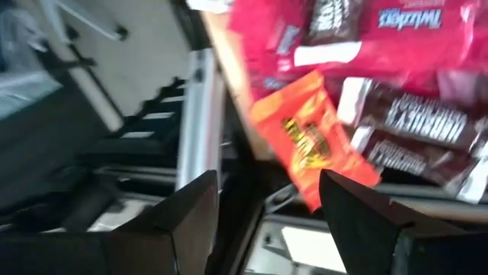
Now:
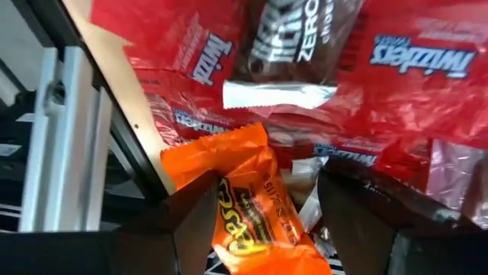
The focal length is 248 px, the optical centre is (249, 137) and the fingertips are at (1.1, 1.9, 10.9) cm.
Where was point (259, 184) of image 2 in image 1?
[319, 117]
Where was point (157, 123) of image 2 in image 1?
[253, 90]
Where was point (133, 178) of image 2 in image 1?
[232, 143]
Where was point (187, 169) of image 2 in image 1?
[268, 115]
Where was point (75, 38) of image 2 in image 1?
[209, 42]
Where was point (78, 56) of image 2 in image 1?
[210, 53]
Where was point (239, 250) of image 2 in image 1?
[307, 162]
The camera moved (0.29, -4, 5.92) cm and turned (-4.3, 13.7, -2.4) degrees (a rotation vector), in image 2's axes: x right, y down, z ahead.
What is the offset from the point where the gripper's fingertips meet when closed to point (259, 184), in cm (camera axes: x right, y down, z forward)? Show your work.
In image 1: (319, 117)
Lens distortion: small
Corrected for the turn = (319, 117) rotated by (4.3, -13.7, 2.4) degrees = (259, 101)
Shift in y = 101 - 184 = -83 px
Pixels from centre = 101 - 137 = -36 px
Depth = (focal length · move down - pixels from centre · move ahead) / shift = (248 · (-4) - (-36) · 5.92) / (-83) = (-992 - (-213.12)) / (-83) = -778.88 / (-83) = 9.4 cm
Right of the camera = (x - centre x) · depth / focal length = (259 - 249) · 9.4 / 248 = 0.4 cm
Down from the camera = (y - centre y) · depth / focal length = (184 - 137) · 9.4 / 248 = 1.8 cm
From the fingertips = (right, down, depth) - fingertips = (0.4, 1.8, 9.4) - (1.1, 1.9, 10.9) = (-0.7, -0.1, -1.5) cm
Between the fingers? yes
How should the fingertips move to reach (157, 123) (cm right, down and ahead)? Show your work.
In image 1: (253, 90)
Lens distortion: small
Corrected for the turn = (253, 90) rotated by (4.3, -13.7, 2.4) degrees = (195, 68)
Shift in y = 68 - 123 = -55 px
Pixels from centre = 68 - 137 = -69 px
Depth = (focal length · move down - pixels from centre · move ahead) / shift = (248 · (-4) - (-69) · 5.92) / (-55) = (-992 - (-408.48)) / (-55) = -583.52 / (-55) = 10.6 cm
Right of the camera = (x - centre x) · depth / focal length = (157 - 249) · 10.6 / 248 = -3.9 cm
Down from the camera = (y - centre y) · depth / focal length = (123 - 137) · 10.6 / 248 = -0.6 cm
From the fingertips = (right, down, depth) - fingertips = (-3.9, -0.6, 10.6) - (1.1, 1.9, 10.9) = (-5.0, -2.5, -0.3) cm
Between the fingers? no
